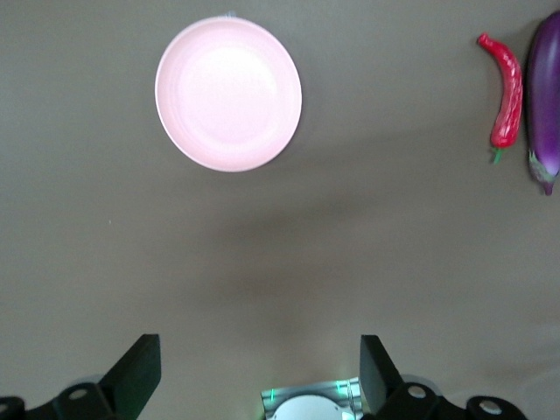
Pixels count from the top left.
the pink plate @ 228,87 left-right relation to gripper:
Left.
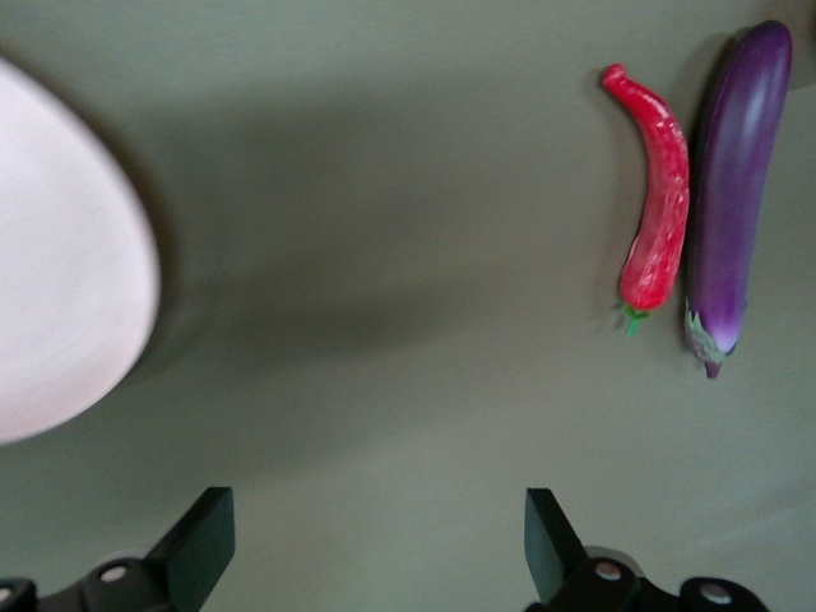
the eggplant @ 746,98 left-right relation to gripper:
Right.
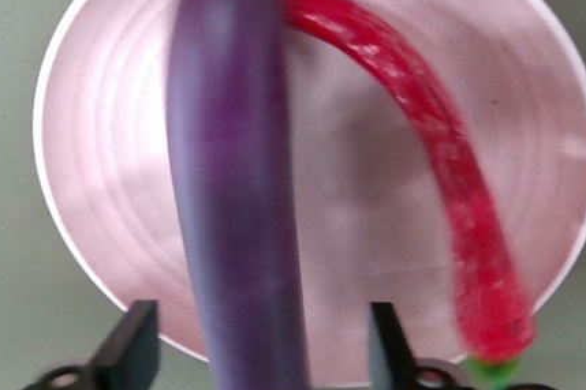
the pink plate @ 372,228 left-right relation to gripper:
Right.
